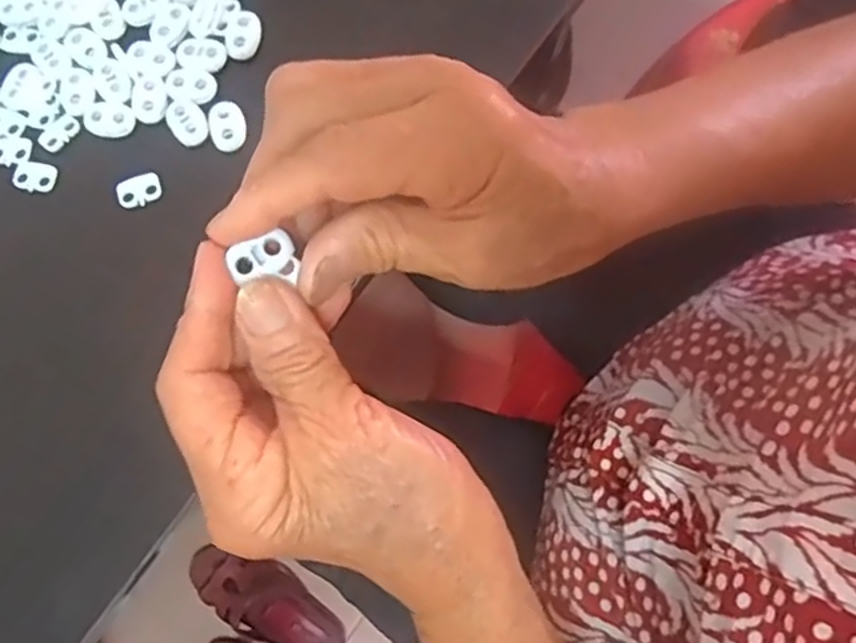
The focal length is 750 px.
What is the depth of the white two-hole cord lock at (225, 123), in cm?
32.1
